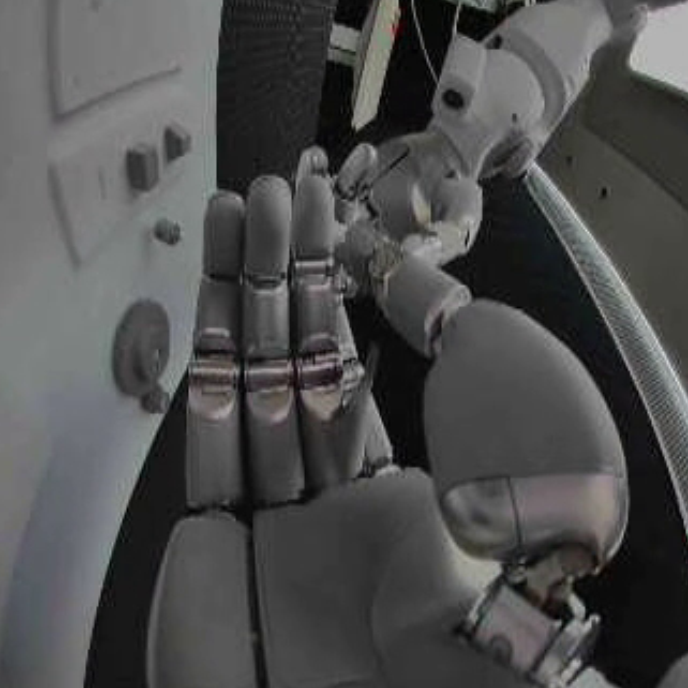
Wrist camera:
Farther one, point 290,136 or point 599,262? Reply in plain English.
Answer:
Ranking point 290,136 and point 599,262 by depth, the farther comes out as point 599,262.
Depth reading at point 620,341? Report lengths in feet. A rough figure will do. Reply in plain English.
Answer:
The picture puts point 620,341 at a depth of 4 ft.
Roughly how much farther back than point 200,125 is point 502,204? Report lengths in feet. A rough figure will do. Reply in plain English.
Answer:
Behind point 200,125, at a greater camera distance, sits point 502,204, by 6 ft.
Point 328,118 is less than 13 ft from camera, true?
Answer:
Yep
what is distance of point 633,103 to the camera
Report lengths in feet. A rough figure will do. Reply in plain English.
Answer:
The z-distance from the camera to point 633,103 is 3 ft.
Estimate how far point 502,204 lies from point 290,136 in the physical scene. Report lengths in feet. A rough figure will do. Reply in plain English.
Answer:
As the crow flies, point 290,136 to point 502,204 is 7 ft.
